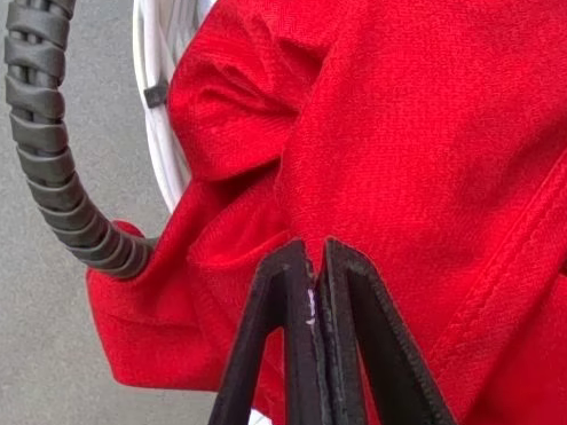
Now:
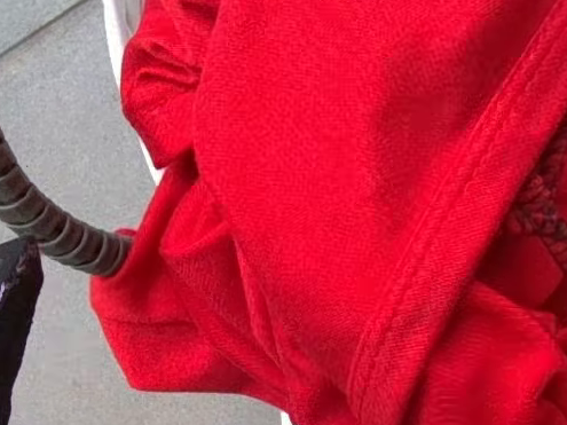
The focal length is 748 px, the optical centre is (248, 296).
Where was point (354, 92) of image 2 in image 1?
[450, 147]
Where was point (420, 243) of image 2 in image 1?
[494, 292]
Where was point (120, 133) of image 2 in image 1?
hidden
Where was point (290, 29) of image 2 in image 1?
[400, 78]
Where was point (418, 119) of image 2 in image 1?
[501, 181]
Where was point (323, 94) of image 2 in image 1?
[422, 145]
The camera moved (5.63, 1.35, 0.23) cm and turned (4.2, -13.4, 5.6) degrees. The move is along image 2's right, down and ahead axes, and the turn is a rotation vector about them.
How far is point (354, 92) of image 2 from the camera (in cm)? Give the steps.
In image 1: (450, 147)
Lens distortion: small
Without the rotation = (450, 147) rotated by (-4.2, 13.4, -5.6) degrees = (635, 163)
Parallax in x = 635 - 354 = 281 px
Pixels from centre = 635 - 248 = 387 px
Depth = (focal length × move right - pixels from centre × move ahead) / parallax = (748 × 5.63 - 387 × 0.23) / 281 = (4211.24 - 89.01) / 281 = 4122.23 / 281 = 14.7 cm
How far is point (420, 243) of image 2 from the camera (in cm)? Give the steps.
In image 1: (494, 292)
Lens distortion: small
Without the rotation = (494, 292) rotated by (-4.2, 13.4, -5.6) degrees = (709, 314)
Parallax in x = 709 - 420 = 289 px
Pixels from centre = 709 - 248 = 461 px
Depth = (focal length × move right - pixels from centre × move ahead) / parallax = (748 × 5.63 - 461 × 0.23) / 289 = (4211.24 - 106.03) / 289 = 4105.21 / 289 = 14.2 cm
